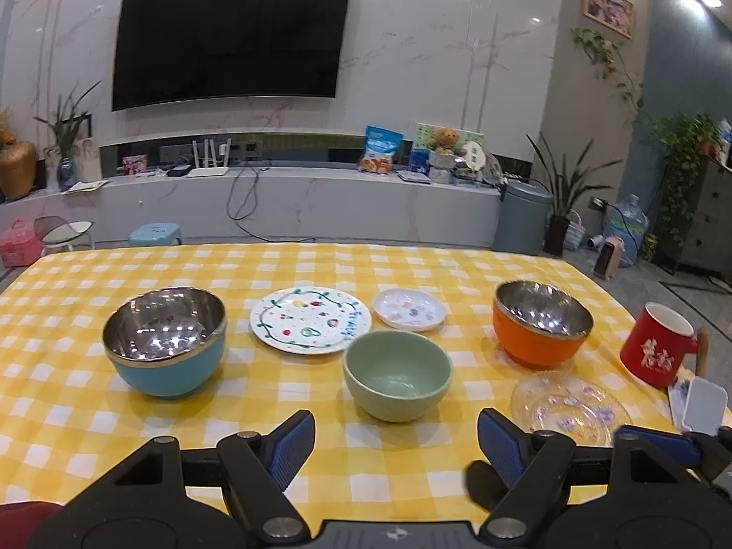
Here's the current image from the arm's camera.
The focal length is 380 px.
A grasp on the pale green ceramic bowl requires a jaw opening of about 9.9 cm.
